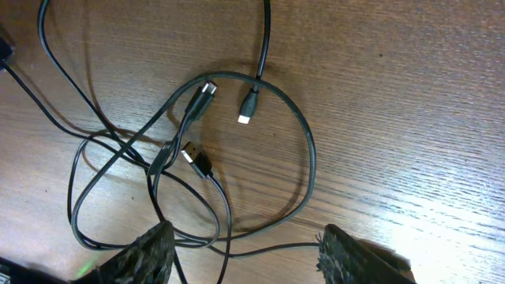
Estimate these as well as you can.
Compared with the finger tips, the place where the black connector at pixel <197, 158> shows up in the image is higher.
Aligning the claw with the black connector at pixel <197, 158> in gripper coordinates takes 4 centimeters left and 3 centimeters down.
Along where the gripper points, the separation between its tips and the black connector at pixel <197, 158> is 11 centimeters.
